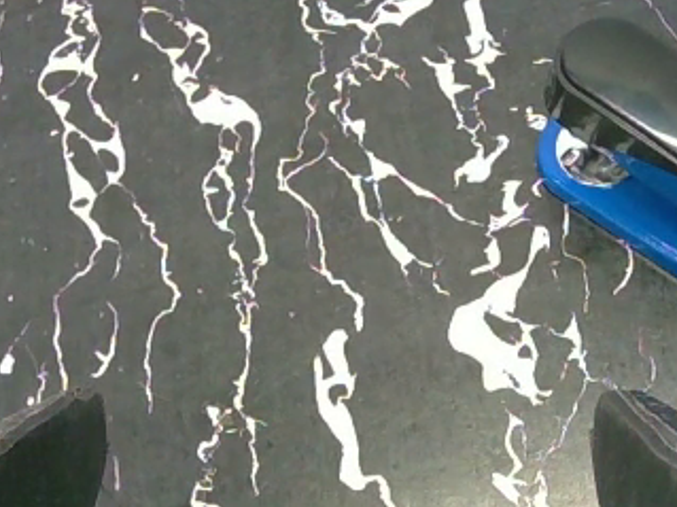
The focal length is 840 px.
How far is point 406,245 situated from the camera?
28.0 centimetres

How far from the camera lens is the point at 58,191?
329 millimetres

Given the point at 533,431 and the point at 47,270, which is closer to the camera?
the point at 533,431

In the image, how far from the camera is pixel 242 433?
268mm

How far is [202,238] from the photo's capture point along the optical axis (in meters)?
0.303

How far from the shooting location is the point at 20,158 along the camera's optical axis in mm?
342

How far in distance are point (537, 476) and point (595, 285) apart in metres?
0.063

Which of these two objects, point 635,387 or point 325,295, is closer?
point 635,387

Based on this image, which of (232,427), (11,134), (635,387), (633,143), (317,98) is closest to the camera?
(633,143)

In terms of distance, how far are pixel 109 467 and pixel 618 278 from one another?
0.576ft

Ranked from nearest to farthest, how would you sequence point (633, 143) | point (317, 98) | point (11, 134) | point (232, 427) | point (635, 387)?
point (633, 143) < point (635, 387) < point (232, 427) < point (317, 98) < point (11, 134)

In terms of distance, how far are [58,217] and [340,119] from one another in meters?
0.114

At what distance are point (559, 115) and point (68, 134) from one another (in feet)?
0.644

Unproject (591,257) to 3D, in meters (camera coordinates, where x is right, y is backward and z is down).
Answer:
(0.080, -0.261, 0.001)

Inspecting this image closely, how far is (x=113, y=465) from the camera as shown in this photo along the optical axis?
275 mm

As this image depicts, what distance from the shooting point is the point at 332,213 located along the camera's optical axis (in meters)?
0.293

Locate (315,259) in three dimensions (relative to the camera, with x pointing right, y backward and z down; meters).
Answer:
(-0.008, -0.287, 0.003)

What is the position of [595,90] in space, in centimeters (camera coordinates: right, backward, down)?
(6.8, -21.9, -4.3)

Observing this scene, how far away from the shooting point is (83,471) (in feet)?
0.453

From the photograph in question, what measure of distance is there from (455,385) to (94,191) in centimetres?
15.9

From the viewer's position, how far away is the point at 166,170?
1.049 feet

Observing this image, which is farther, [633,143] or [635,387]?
[635,387]

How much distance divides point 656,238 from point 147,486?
0.586 feet
